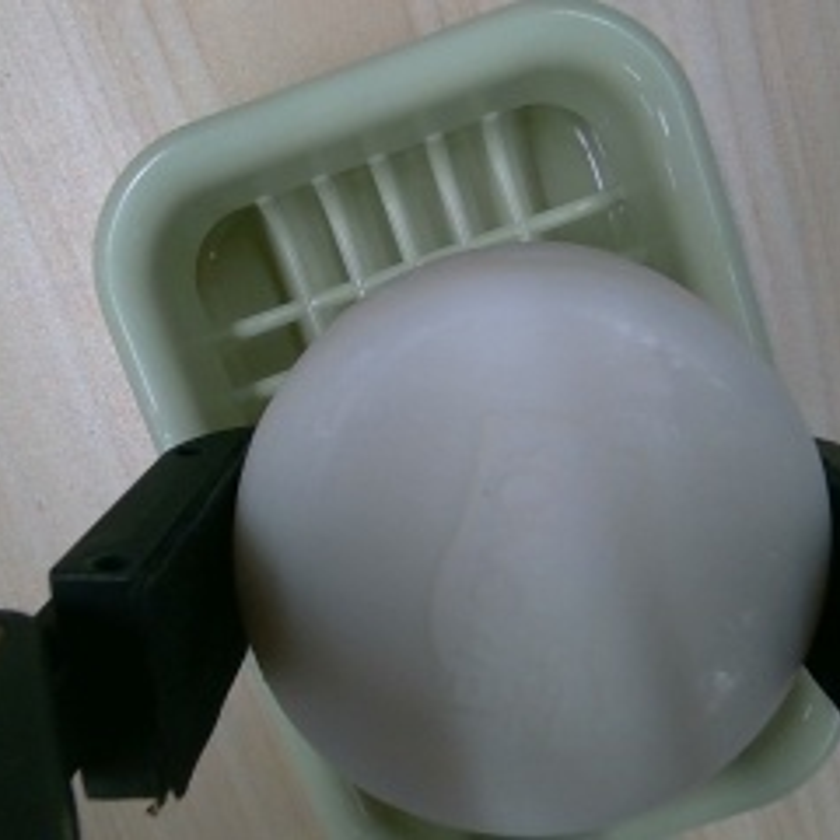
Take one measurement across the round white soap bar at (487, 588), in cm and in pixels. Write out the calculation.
True size ~ 6.0 cm
Edges: (322, 753), (736, 340)
Size in the image = sqrt((736 - 322)**2 + (753 - 340)**2) = 585 px
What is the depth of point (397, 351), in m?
0.07
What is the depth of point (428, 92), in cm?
9.8
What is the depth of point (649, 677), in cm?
7.4
